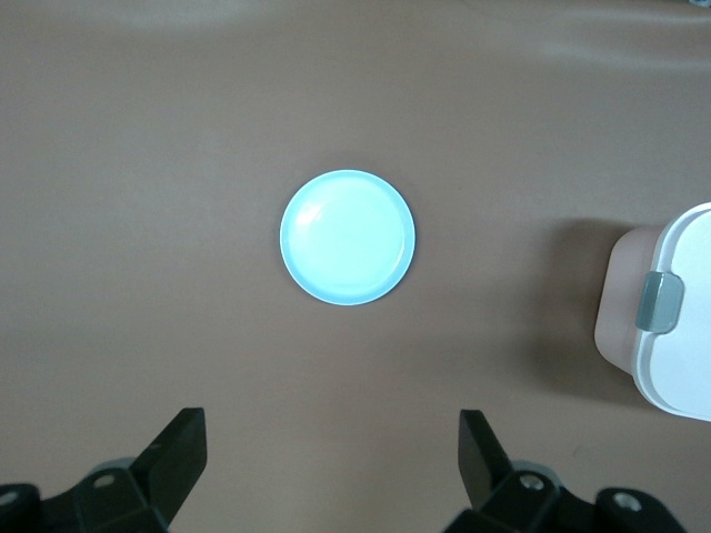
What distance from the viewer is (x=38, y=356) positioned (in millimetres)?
626

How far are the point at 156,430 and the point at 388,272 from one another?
0.414 metres

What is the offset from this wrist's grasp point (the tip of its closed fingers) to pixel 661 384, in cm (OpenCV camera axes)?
(33.8, 6.1, 29.8)

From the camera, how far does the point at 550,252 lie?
0.611m

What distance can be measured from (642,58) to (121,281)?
0.800 meters

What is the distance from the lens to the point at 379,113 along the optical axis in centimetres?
60.0

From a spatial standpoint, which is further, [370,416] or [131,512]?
[370,416]

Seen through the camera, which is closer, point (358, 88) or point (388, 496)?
point (358, 88)

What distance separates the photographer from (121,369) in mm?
626

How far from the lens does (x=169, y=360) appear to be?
2.050 ft

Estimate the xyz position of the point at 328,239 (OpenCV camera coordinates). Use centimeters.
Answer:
(-4.3, -4.5, 60.6)

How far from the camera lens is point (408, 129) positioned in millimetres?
601

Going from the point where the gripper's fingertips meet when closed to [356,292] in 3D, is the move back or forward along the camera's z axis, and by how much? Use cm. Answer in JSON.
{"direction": "forward", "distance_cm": 44.5}

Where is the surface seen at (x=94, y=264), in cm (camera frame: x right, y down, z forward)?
(-38.1, -0.9, 61.6)

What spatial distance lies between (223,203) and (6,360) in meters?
0.397

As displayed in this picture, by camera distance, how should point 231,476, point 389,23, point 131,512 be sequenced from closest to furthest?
point 131,512 → point 389,23 → point 231,476

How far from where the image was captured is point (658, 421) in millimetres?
626

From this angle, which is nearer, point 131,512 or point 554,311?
point 131,512

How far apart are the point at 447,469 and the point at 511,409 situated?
0.130 meters

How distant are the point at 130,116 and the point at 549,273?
0.635 m

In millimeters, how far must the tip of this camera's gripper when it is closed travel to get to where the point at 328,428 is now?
497

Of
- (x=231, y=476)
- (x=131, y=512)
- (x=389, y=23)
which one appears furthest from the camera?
(x=231, y=476)

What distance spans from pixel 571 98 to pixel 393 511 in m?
0.650

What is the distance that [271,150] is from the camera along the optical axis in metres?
0.604

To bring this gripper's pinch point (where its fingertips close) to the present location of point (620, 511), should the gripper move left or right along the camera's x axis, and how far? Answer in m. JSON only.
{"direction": "right", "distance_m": 0.068}

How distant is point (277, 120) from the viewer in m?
0.602

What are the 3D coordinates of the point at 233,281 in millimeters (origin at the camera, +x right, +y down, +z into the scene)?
(-179, 15, 617)
